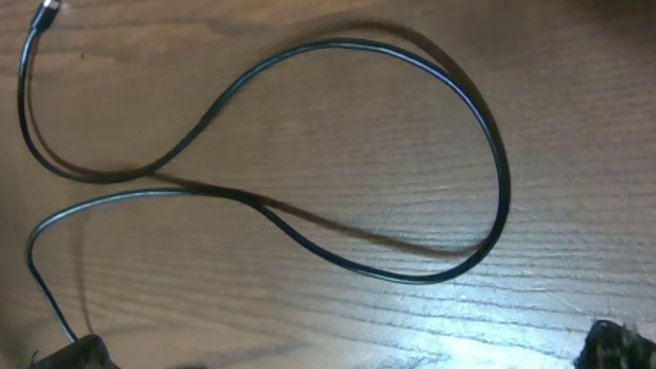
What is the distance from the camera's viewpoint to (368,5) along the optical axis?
0.233 meters

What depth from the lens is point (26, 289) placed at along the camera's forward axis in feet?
1.275

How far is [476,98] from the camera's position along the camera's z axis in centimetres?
21.5

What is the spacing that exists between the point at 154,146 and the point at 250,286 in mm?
110

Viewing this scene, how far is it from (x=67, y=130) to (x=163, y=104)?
9.7 centimetres

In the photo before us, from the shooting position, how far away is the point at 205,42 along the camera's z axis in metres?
0.279

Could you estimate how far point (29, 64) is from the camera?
1.158ft

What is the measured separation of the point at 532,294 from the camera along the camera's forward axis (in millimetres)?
212

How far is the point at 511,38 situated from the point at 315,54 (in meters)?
0.097

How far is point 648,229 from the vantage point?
0.189m

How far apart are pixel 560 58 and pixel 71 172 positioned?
0.325m

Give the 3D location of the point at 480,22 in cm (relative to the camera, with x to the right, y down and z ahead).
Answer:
(6.8, -7.2, 21.1)

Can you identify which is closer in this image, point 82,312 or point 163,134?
point 163,134

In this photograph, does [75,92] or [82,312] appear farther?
[82,312]

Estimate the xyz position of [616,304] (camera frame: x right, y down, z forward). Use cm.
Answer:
(12.5, 5.2, 19.7)

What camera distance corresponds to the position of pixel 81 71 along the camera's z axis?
1.078ft

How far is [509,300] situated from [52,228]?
0.335 meters

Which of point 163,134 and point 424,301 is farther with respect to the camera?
point 163,134

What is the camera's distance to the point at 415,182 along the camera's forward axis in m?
0.231

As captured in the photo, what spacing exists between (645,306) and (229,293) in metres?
0.220

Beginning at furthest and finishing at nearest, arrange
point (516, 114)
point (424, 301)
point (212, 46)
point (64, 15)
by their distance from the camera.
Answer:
point (64, 15) > point (212, 46) > point (424, 301) > point (516, 114)

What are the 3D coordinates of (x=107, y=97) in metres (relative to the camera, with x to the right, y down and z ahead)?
(-0.149, -0.059, 0.320)

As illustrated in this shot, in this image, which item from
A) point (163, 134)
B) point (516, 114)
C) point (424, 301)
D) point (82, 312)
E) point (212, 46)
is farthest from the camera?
point (82, 312)
